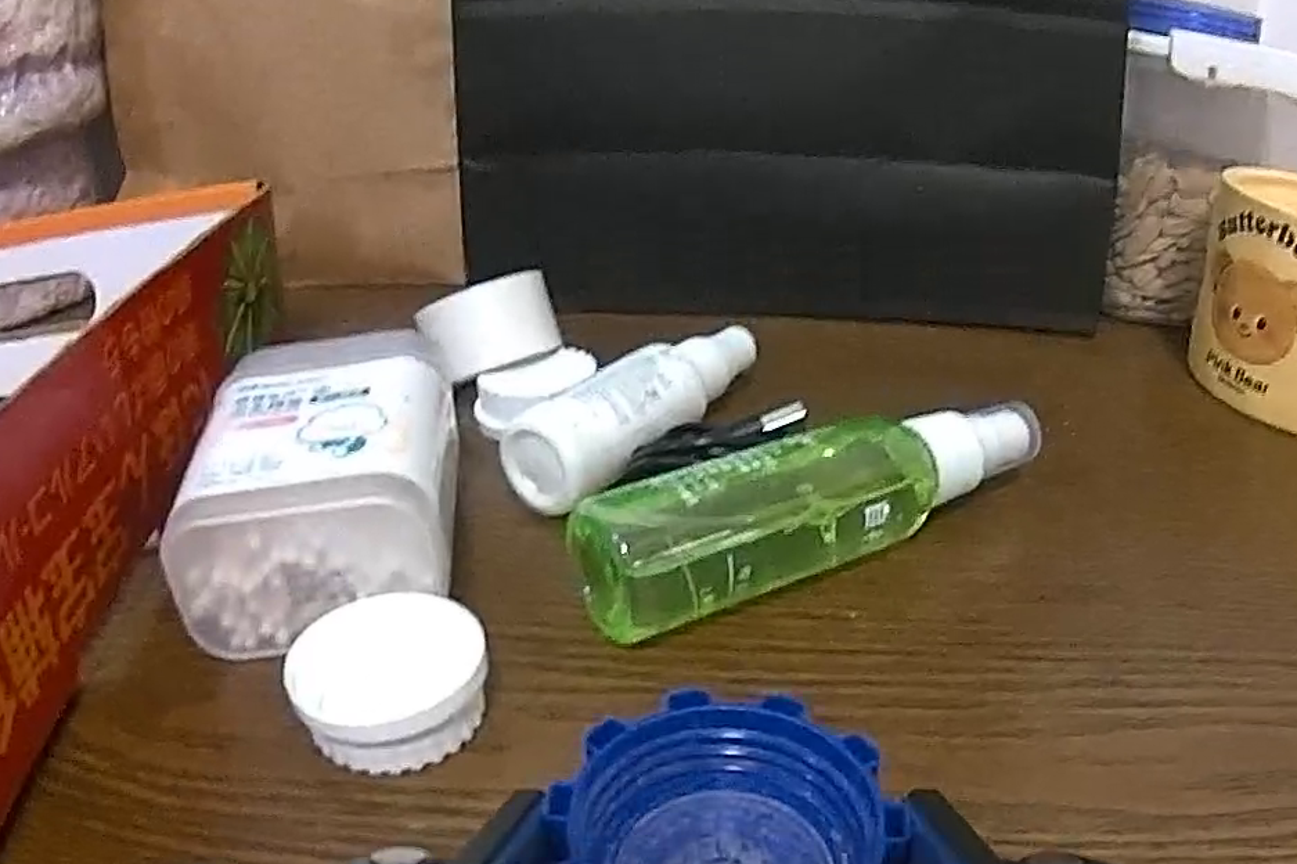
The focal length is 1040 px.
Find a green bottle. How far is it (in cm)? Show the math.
Position in the image: (779, 522)
Opposite edges: (786, 437), (830, 568)
Size in the image = sqrt((830 - 786)**2 + (568 - 437)**2) = 138 px
Actual size ~ 3.3 cm
Depth = focal length * actual size / size in the image = 1040 * 3.3 / 138 = 24.9 cm
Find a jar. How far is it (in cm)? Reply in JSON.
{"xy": [319, 495], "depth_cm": 21.0}
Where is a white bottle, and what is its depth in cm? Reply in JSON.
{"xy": [623, 411], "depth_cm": 27.6}
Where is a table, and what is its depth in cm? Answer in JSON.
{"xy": [1139, 681], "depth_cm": 21.9}
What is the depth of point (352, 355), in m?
0.257
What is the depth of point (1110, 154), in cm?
35.6
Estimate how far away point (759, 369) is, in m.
0.358
